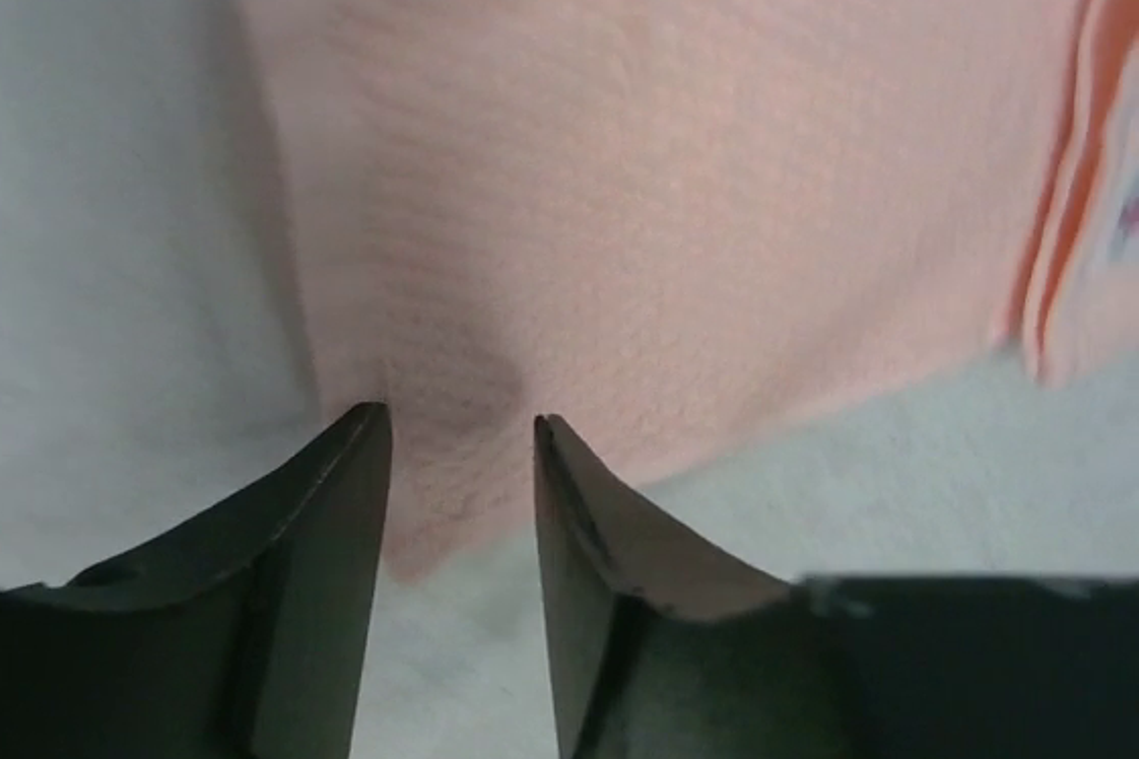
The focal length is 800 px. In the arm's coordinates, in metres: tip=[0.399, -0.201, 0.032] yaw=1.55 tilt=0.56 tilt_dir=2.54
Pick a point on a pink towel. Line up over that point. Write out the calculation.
Pink towel: at (673, 134)
Where the gripper would land: (439, 393)
Offset right in the image ≈ 0.048 m
Offset up in the image ≈ 0.049 m
Image right, in the arm's axes = (cos(yaw), sin(yaw)) = (cos(1.55), sin(1.55)) = (0.021, 1.000)
Image up, in the arm's axes = (-sin(yaw), cos(yaw)) = (-1.000, 0.021)
Move = offset right × image right + offset up × image up = 0.048 × (0.021, 1.000) + 0.049 × (-1.000, 0.021) = (-0.048, 0.049) m
New position = tip + move = (0.399, -0.201) + (-0.048, 0.049) = (0.351, -0.152) m
Length of the move = √((-0.048)² + 0.049²) = 0.069 m
Lined up before moving (within 0.02 m)? 0.069 ≥ 0.02, so no
